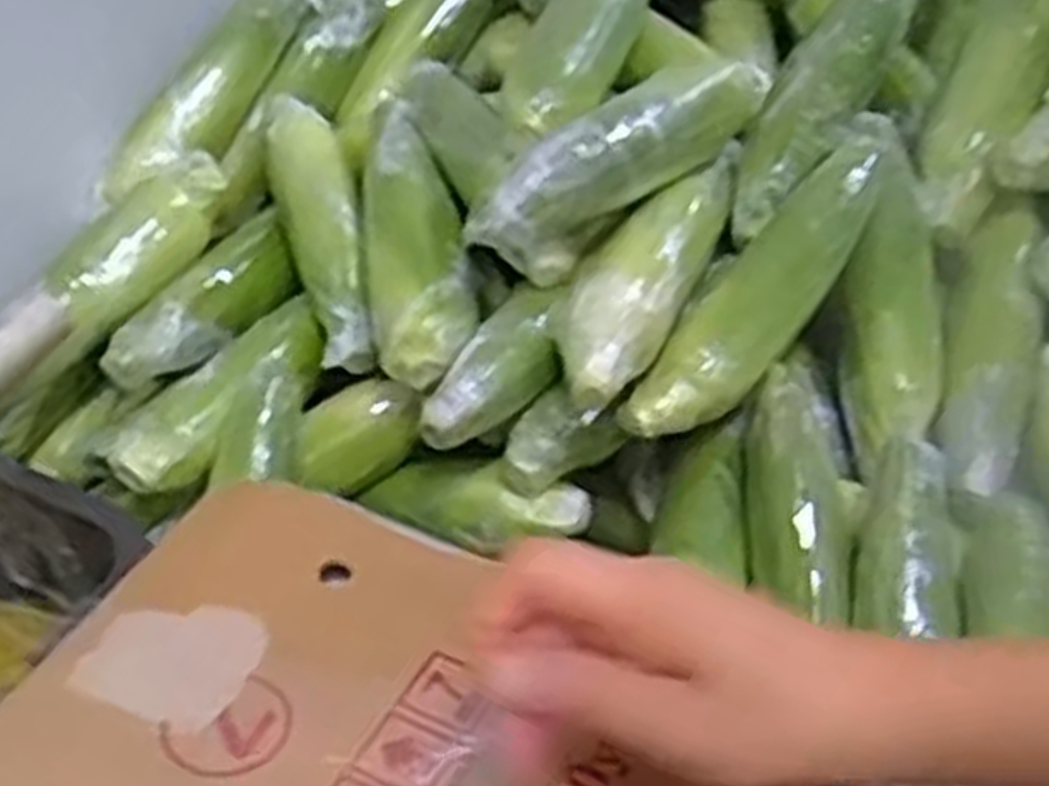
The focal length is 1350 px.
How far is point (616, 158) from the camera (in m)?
0.799
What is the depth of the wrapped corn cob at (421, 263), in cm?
85.1
